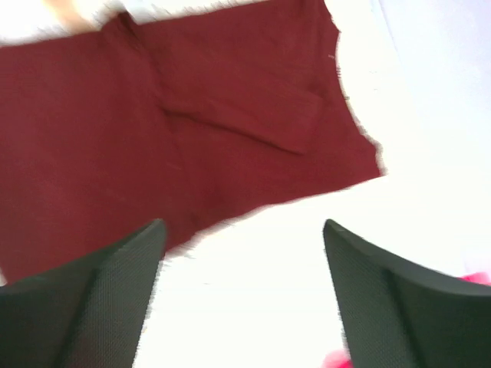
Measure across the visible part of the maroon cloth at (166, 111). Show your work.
True size ~ 23.1 cm
Opposite edges: (148, 23), (193, 234)
Apparent size = sqrt((193 - 148)**2 + (234 - 23)**2) = 216 px
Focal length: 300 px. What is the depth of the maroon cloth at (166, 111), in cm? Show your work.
Depth = focal length * true size / apparent size = 300 * 23.1 / 216 = 32.1 cm
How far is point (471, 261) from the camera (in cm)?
38.6
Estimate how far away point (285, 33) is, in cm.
35.9
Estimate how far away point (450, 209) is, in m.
0.393
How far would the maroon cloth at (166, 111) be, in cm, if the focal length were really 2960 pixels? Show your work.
Depth = focal length * true size / apparent size = 2960 * 23.1 / 216 = 316.6 cm
